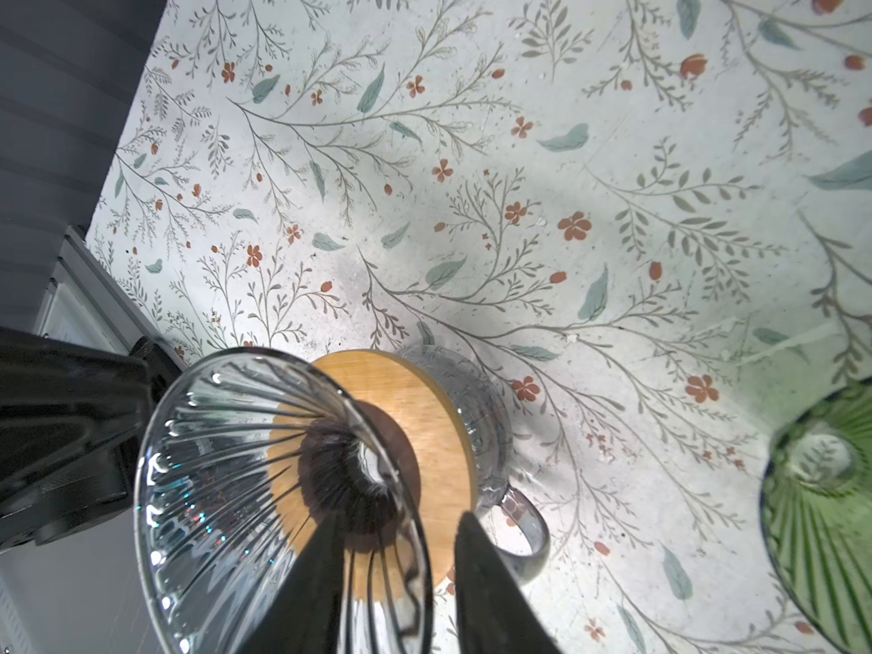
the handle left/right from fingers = 7 cm to the right.
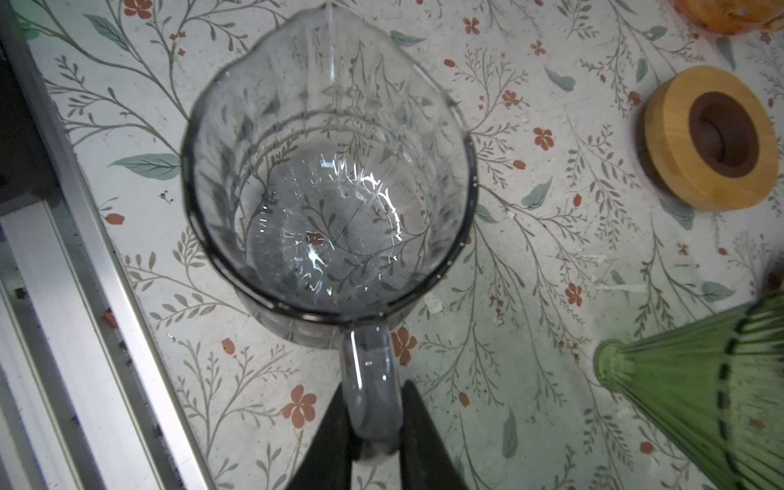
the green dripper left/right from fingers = 13 cm to the right.
